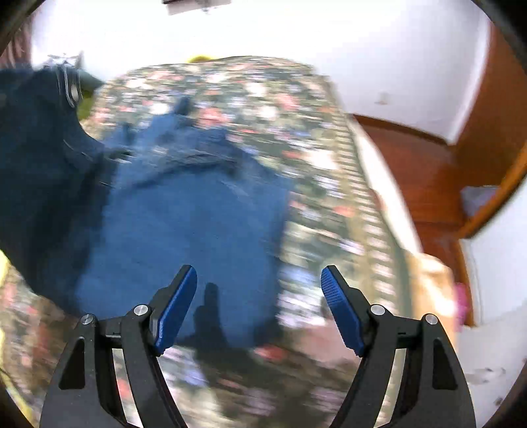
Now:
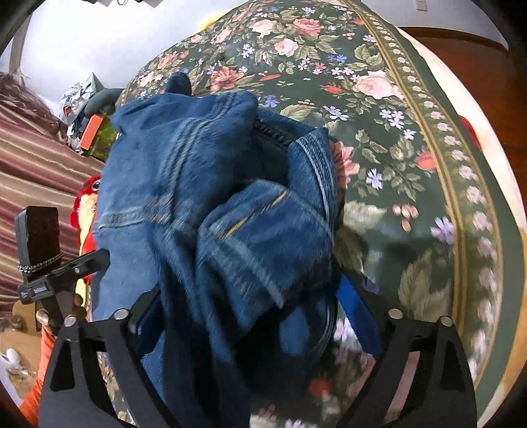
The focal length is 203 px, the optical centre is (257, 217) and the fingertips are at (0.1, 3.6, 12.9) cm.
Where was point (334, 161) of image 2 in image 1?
[285, 202]
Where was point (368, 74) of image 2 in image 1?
[320, 151]
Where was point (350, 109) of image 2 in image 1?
[301, 171]
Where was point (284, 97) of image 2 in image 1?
[261, 150]
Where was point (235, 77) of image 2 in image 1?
[222, 120]
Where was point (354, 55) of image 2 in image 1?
[314, 135]
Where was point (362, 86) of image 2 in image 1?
[313, 158]
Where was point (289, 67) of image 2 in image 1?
[266, 129]
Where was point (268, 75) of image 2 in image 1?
[248, 129]
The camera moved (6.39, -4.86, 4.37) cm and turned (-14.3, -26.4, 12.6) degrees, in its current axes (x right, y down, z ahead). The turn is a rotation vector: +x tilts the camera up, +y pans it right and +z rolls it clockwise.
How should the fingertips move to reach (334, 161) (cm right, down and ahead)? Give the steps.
Match in image 1: (285, 202)
Lens distortion: too large to triangulate
Depth by eye: about 13.1 cm
Right of the camera: about 5.4 cm
Down from the camera: about -3.9 cm
From the fingertips = (right, down, depth) - fingertips = (5.4, -3.9, 13.1) - (0.1, 3.6, 12.9) = (5.3, -7.5, 0.2) cm
Between the fingers? no
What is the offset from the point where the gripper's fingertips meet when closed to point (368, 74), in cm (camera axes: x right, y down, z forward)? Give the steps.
Match in image 1: (320, 151)
Lens distortion: too large to triangulate
Depth by eye: about 15.6 cm
Right of the camera: about 12.3 cm
Down from the camera: about -15.8 cm
From the fingertips = (right, down, depth) - fingertips = (12.3, -15.8, 15.6) - (0.1, 3.6, 12.9) = (12.2, -19.4, 2.7) cm
Between the fingers? no
